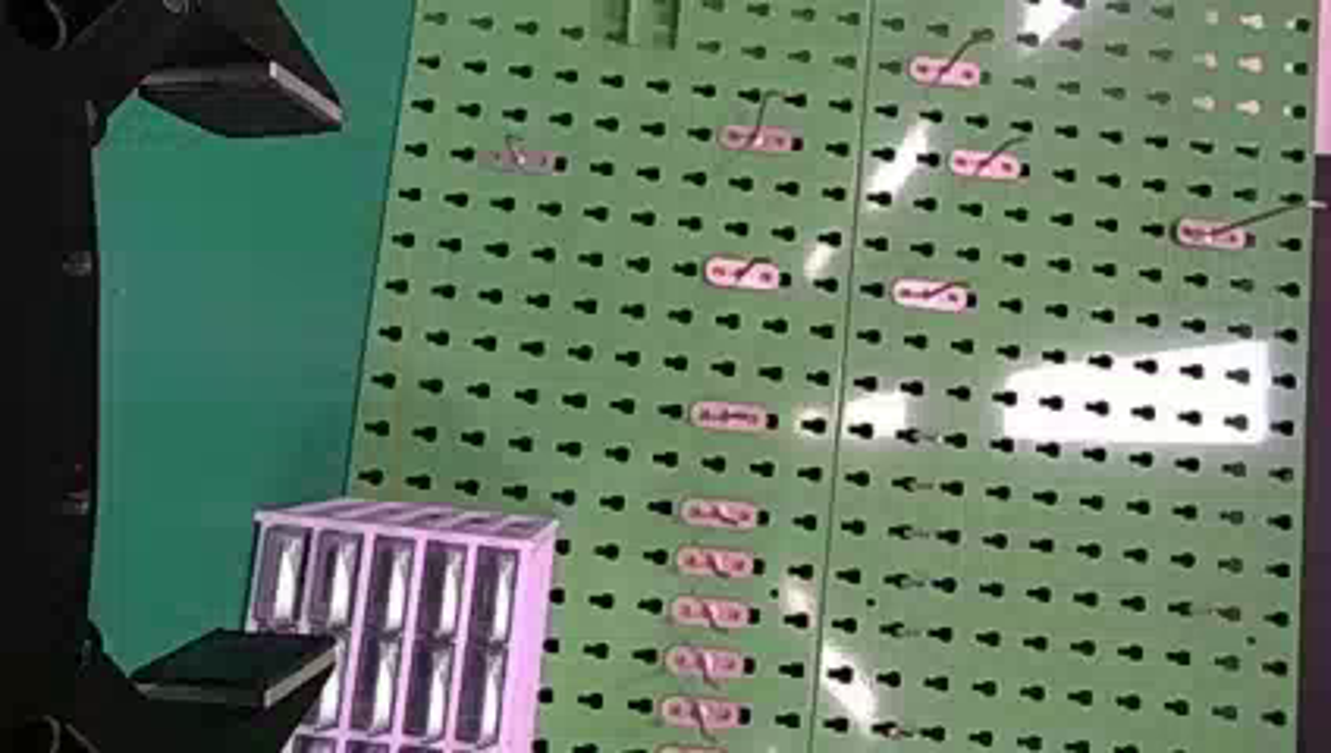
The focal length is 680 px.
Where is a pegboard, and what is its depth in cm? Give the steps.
Pixel: (682, 199)
Edges: (365, 376), (1301, 376)
Size in the image = 1301 - 365 = 936 px
Physical size ≈ 98.9 cm
Depth = focal length · physical size / size in the image = 680 · 98.9 / 936 = 71.9 cm
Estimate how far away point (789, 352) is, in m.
0.71
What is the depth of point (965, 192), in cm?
72.6
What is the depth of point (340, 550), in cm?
52.8
